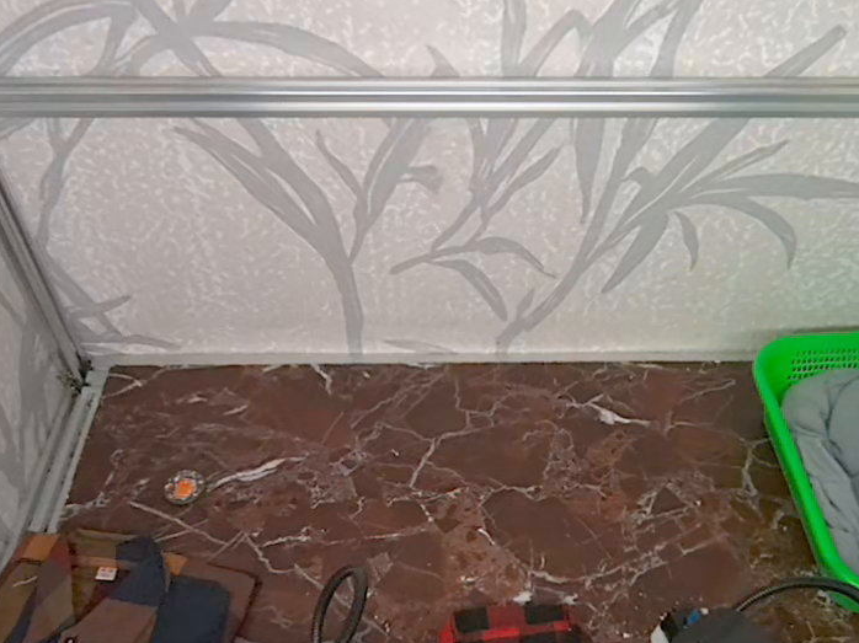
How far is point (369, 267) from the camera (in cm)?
117.8
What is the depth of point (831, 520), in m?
0.984
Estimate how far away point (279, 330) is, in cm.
125.7
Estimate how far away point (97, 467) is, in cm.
114.2
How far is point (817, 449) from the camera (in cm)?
103.6
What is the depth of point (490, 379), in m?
1.240
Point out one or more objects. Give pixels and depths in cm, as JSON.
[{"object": "small orange round object", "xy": [181, 487], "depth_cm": 110.2}, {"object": "folded brown plaid shirt", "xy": [71, 580], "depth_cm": 96.9}]
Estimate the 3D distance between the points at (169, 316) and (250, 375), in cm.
13.4
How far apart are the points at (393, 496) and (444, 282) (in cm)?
29.9
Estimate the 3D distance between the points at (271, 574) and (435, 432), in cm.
28.2
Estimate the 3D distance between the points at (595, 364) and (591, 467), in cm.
17.7
